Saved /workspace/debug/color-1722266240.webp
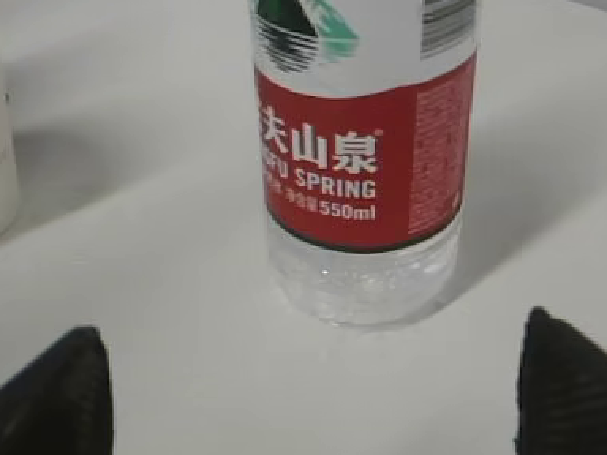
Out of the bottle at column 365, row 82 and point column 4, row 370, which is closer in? The bottle at column 365, row 82.
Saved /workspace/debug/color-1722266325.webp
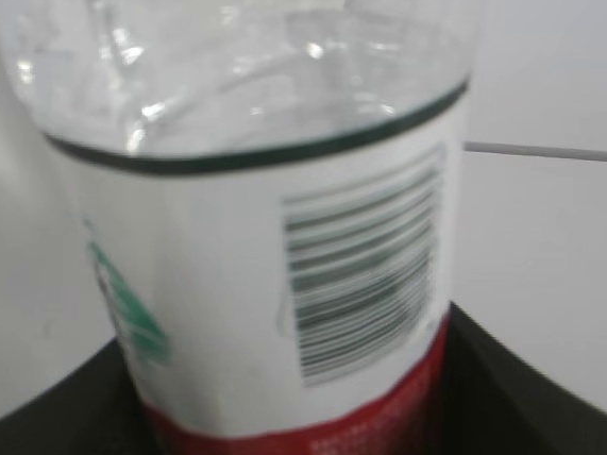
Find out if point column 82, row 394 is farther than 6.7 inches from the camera No.
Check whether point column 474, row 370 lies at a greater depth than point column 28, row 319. No.
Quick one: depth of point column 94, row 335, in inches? 8.7 inches.
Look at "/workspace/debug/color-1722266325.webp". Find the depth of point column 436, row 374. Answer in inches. 3.9 inches.
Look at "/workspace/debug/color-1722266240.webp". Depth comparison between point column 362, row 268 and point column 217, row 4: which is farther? Point column 217, row 4.
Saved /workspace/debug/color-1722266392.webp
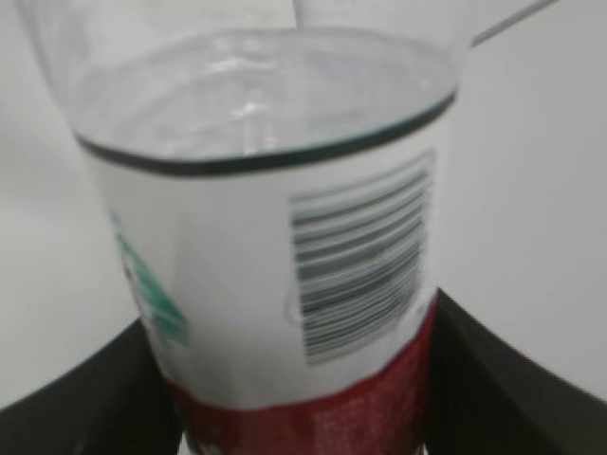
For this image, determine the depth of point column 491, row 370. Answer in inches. 3.0 inches.
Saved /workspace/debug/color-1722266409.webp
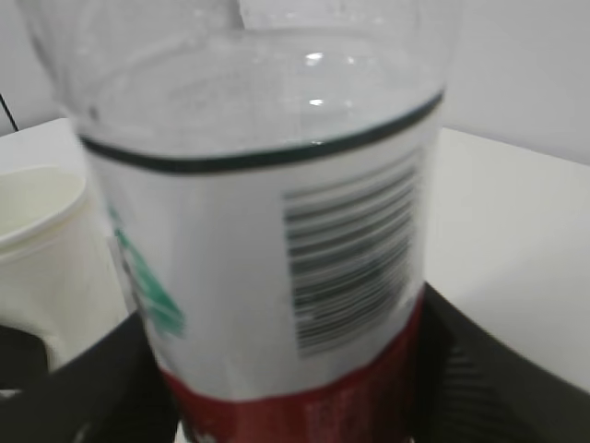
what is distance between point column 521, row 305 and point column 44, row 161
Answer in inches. 19.7 inches.
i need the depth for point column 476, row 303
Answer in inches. 8.2 inches.
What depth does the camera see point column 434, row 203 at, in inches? 11.4 inches.
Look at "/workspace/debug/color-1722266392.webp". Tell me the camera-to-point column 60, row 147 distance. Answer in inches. 8.3 inches.
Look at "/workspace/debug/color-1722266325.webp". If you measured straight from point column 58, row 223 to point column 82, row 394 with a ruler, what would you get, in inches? 5.4 inches.
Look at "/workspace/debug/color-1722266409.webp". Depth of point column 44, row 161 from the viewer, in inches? 20.1 inches.
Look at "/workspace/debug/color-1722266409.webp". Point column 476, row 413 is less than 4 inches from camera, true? Yes.
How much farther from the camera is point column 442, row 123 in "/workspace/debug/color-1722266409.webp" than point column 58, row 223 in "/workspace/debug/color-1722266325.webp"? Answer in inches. 7.5 inches.
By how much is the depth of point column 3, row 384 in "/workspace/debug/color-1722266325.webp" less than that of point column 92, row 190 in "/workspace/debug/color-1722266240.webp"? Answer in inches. 5.3 inches.
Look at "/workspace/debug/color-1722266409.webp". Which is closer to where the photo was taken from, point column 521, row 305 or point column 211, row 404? Point column 211, row 404.
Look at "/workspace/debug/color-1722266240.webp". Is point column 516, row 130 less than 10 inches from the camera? No.
